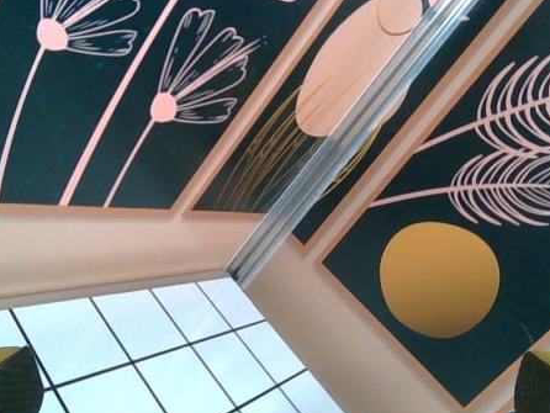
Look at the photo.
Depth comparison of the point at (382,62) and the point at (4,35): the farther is the point at (382,62).
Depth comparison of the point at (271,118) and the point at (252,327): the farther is the point at (252,327).
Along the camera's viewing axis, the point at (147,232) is 0.635 m out.
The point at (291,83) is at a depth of 0.625 m.
